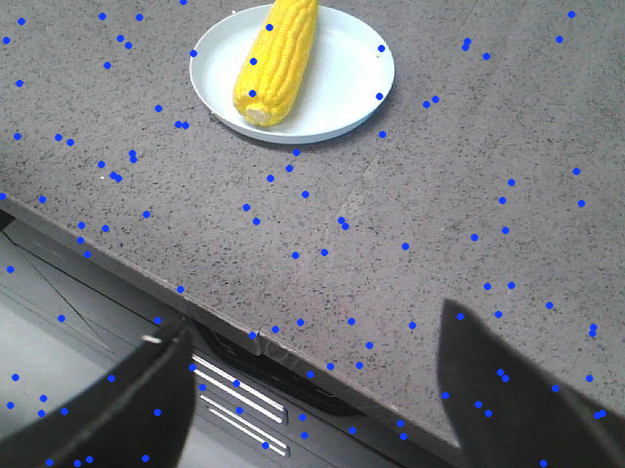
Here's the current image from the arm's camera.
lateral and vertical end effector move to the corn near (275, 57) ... left 3.3 cm, then up 5.9 cm
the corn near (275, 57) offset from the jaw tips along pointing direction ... 32.1 cm
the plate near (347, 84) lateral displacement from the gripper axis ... right 2.9 cm
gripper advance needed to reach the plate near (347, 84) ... 37.0 cm
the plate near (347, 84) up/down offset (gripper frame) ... up 3.4 cm
